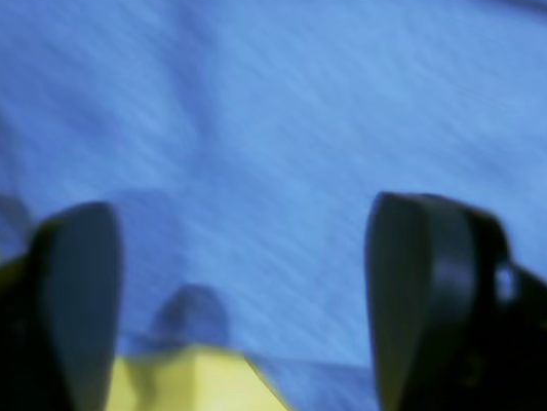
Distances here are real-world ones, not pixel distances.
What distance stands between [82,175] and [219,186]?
5.6cm

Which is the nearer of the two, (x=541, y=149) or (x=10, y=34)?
(x=10, y=34)

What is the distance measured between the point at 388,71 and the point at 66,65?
14.8 centimetres

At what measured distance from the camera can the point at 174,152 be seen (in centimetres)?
23.5

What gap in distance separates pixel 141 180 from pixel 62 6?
0.250 ft

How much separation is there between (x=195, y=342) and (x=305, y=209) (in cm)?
7.7

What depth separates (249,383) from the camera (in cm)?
23.3

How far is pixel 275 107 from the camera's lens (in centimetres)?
25.5

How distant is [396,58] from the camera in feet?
0.926

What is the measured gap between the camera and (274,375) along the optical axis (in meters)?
0.237

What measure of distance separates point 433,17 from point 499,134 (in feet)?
0.222

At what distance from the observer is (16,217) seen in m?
0.208

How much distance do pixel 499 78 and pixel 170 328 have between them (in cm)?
21.2

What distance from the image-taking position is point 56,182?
0.214 meters

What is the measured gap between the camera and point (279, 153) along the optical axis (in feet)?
0.830

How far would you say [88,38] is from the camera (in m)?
0.231

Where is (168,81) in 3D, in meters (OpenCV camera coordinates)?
(-0.044, -0.051, 0.240)

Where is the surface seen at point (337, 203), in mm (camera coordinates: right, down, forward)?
(29, 0, 259)

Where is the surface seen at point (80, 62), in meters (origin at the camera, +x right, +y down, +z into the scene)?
(-0.078, -0.057, 0.228)
